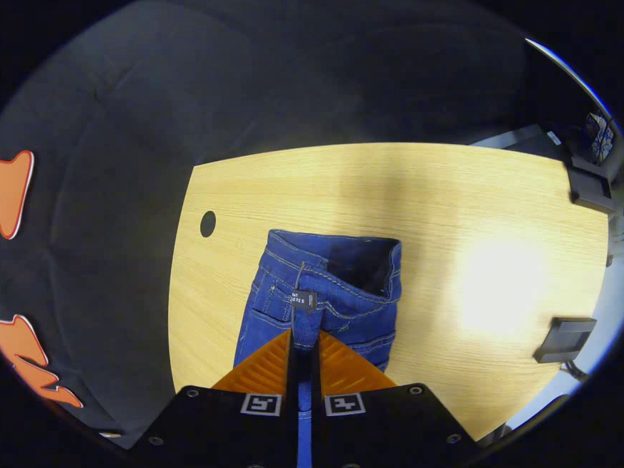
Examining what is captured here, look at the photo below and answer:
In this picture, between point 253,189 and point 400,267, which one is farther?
point 253,189

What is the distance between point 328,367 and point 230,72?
57.8cm

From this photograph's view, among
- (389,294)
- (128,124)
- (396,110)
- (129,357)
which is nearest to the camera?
(389,294)

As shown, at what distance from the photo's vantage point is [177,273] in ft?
1.487

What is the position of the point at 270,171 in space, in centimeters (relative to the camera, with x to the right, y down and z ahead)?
(-6.3, -11.0, 33.5)

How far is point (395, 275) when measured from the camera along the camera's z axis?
19.6 centimetres

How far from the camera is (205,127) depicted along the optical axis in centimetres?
43.8

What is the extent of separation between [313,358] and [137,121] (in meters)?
0.522

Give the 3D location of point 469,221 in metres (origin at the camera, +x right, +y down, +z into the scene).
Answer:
(0.154, -0.014, 0.182)

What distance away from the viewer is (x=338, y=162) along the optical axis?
0.272 m

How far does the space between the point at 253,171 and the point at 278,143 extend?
0.860 ft

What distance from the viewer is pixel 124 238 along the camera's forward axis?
34.3 centimetres

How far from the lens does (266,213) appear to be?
12.69 inches

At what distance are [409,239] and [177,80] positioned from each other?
0.555 metres

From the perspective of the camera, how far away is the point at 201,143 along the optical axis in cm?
45.9

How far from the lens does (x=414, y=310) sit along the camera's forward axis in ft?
0.643

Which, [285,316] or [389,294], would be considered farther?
[285,316]
